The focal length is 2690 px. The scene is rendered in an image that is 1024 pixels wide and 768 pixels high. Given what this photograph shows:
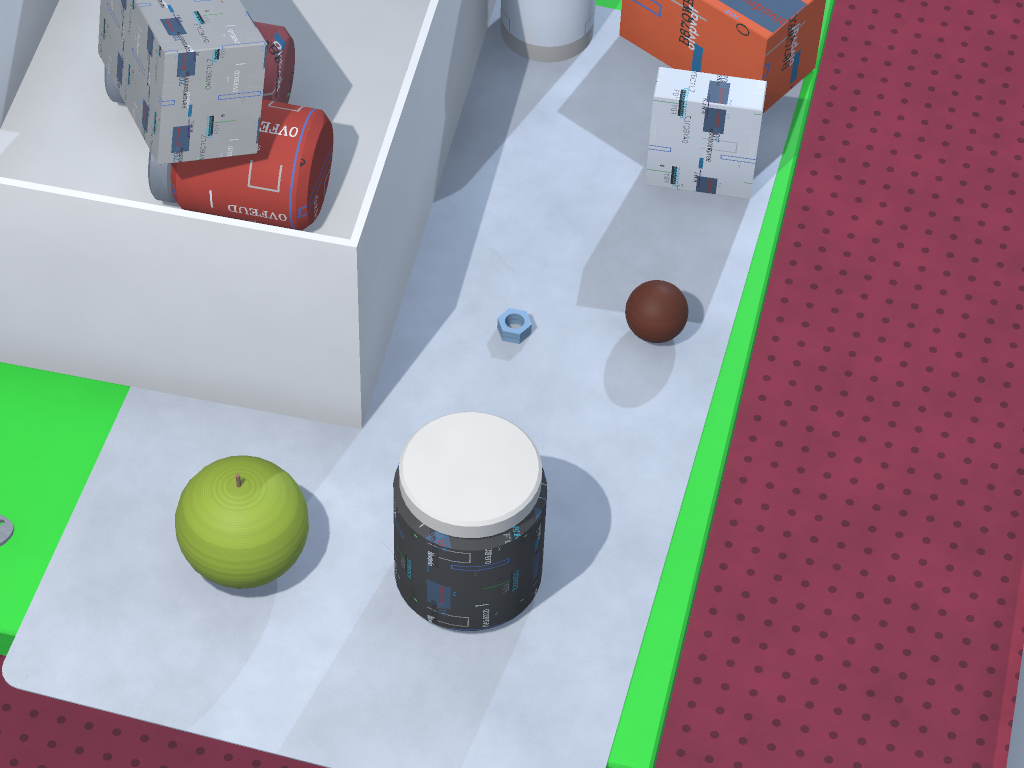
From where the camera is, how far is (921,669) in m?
2.31

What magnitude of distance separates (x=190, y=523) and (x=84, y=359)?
0.17 metres

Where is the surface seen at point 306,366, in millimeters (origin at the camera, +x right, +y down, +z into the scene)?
(-123, -10, 1612)

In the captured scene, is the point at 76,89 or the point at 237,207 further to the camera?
the point at 76,89

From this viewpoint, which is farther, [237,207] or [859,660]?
[859,660]

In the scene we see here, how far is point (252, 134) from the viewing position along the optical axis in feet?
5.42

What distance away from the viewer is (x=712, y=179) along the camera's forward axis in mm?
1767

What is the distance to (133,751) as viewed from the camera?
2.23m

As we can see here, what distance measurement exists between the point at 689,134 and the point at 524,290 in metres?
0.15

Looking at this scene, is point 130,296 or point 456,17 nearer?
point 130,296

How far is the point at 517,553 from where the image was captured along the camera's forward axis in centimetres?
150.9

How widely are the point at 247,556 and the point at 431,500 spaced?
0.389 feet

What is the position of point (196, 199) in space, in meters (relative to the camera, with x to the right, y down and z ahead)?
(-0.201, -0.117, 1.710)

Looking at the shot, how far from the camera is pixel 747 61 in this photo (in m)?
1.79

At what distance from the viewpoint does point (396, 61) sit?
1.84m

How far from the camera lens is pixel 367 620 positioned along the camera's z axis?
5.132ft

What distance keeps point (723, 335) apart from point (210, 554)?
1.228 feet
